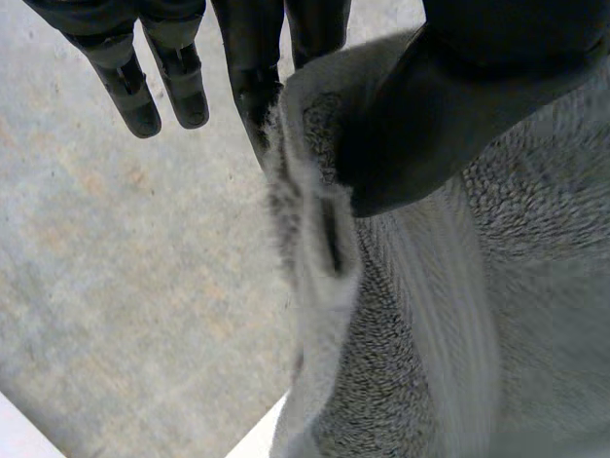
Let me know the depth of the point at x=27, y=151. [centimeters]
56 cm.
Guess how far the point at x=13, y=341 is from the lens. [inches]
21 in.
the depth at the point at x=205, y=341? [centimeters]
58 cm.
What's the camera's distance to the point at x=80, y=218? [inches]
22 in.
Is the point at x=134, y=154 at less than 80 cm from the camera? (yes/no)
Yes.
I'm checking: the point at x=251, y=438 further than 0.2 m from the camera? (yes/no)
Yes.
